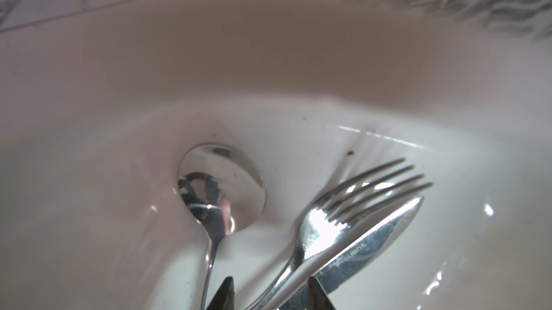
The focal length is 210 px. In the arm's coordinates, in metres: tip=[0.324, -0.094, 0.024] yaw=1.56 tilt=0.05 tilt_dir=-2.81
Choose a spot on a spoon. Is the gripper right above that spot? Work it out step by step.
Spoon: at (221, 186)
Going straight down, the gripper lands at: (270, 269)
Gap right in the picture ≈ -0.020 m
Gap up in the picture ≈ 0.042 m
Picture right, in the arm's axes = (cos(yaw), sin(yaw)) = (cos(1.56), sin(1.56)) = (0.011, 1.000)
Picture up, in the arm's axes = (-sin(yaw), cos(yaw)) = (-1.000, 0.011)
Move = gap right * picture right + gap up * picture up = -0.020 * (0.011, 1.000) + 0.042 * (-1.000, 0.011) = (-0.042, -0.020) m
Goal = tip + move = (0.324, -0.094) + (-0.042, -0.020) = (0.282, -0.114) m
Length of the move = sqrt((-0.042)^2 + (-0.020)^2) = 0.047 m
Lined up (within 0.02 m)? 0.047 >= 0.02, so no
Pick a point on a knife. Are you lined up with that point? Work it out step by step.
Knife: at (372, 243)
Going straight down, the gripper lands at: (270, 269)
Gap right in the picture ≈ 0.048 m
Gap up in the picture ≈ 0.016 m
Picture right, in the arm's axes = (cos(yaw), sin(yaw)) = (cos(1.56), sin(1.56)) = (0.011, 1.000)
Picture up, in the arm's axes = (-sin(yaw), cos(yaw)) = (-1.000, 0.011)
Move = gap right * picture right + gap up * picture up = 0.048 * (0.011, 1.000) + 0.016 * (-1.000, 0.011) = (-0.015, 0.048) m
Goal = tip + move = (0.324, -0.094) + (-0.015, 0.048) = (0.309, -0.046) m
Length of the move = sqrt((-0.015)^2 + 0.048^2) = 0.050 m
Lined up (within 0.02 m)? 0.050 >= 0.02, so no
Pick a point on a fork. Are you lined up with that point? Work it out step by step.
Fork: at (337, 210)
Going straight down, the gripper lands at: (270, 269)
Gap right in the picture ≈ 0.030 m
Gap up in the picture ≈ 0.031 m
Picture right, in the arm's axes = (cos(yaw), sin(yaw)) = (cos(1.56), sin(1.56)) = (0.011, 1.000)
Picture up, in the arm's axes = (-sin(yaw), cos(yaw)) = (-1.000, 0.011)
Move = gap right * picture right + gap up * picture up = 0.030 * (0.011, 1.000) + 0.031 * (-1.000, 0.011) = (-0.031, 0.030) m
Goal = tip + move = (0.324, -0.094) + (-0.031, 0.030) = (0.293, -0.064) m
Length of the move = sqrt((-0.031)^2 + 0.030^2) = 0.043 m
Lined up (within 0.02 m)? 0.043 >= 0.02, so no
